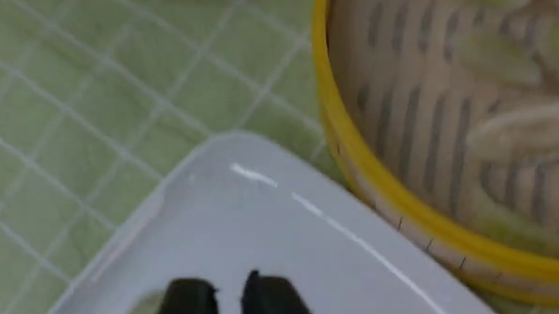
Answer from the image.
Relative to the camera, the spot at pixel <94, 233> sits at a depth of 0.504 meters.
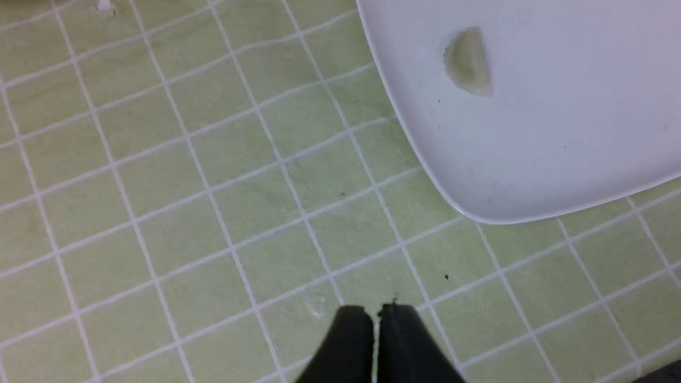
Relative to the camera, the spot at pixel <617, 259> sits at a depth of 0.389 meters.
